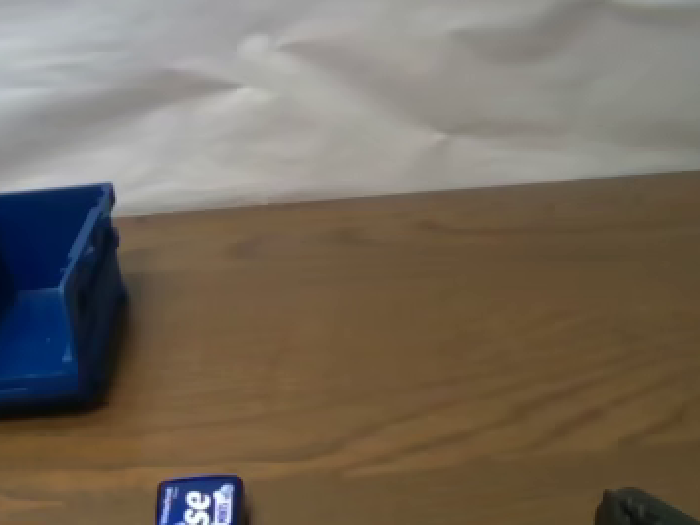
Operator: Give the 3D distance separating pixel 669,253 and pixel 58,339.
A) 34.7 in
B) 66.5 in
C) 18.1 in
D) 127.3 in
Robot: C
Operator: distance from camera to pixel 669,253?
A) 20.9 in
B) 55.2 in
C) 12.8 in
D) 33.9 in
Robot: A
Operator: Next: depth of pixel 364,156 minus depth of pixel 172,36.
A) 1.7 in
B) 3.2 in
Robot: B
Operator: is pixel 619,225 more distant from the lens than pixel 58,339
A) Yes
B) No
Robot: A
